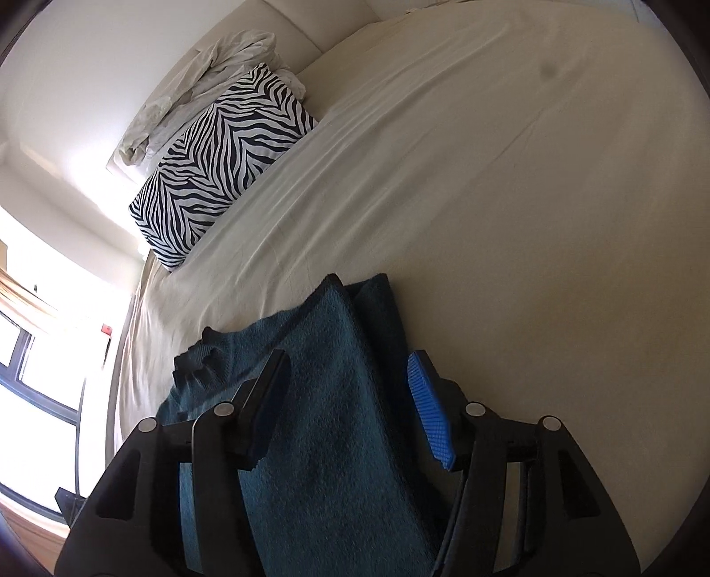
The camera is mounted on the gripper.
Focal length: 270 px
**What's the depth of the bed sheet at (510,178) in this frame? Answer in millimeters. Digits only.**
163

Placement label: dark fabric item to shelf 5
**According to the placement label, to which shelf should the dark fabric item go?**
Shelf 5

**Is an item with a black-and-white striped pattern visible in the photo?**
Yes, it is visible.

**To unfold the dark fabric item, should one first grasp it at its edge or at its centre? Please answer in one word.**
Edge

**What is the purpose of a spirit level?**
A spirit level is used to check whether a surface is perfectly horizontal or vertical.

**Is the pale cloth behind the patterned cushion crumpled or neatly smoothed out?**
Crumpled

